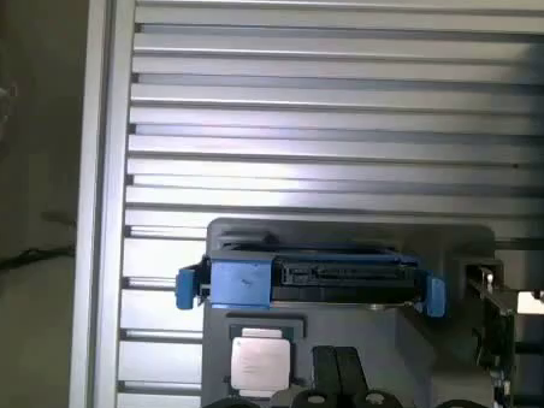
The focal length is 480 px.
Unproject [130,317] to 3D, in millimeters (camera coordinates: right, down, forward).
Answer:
(-108, 86, 373)

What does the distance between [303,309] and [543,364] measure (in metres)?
0.185

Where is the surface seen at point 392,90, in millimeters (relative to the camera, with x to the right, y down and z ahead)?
(93, -87, 355)

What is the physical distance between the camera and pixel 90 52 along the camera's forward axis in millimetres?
373

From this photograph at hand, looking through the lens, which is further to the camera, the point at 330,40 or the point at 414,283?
the point at 330,40

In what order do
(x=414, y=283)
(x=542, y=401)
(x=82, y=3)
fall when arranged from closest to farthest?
(x=414, y=283) < (x=542, y=401) < (x=82, y=3)

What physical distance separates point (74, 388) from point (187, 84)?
248 millimetres

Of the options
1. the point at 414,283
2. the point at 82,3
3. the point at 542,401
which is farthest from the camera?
the point at 82,3

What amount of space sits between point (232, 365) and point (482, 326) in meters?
0.174

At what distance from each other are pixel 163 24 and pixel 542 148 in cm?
31.0

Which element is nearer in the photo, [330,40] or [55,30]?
[330,40]

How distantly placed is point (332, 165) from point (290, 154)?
33mm

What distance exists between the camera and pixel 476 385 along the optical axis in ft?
0.703

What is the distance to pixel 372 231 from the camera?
0.354 meters

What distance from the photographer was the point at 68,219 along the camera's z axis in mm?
1255

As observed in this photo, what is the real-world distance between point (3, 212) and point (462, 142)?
1.254m

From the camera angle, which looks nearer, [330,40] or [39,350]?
[330,40]

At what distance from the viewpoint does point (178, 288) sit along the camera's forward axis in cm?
20.2

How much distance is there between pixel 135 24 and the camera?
0.373m

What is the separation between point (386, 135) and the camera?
1.168 ft

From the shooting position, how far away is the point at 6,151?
4.174 feet

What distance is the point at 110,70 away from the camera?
38.0 centimetres

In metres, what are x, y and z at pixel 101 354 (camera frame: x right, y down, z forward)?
(-0.130, 0.115, 0.374)
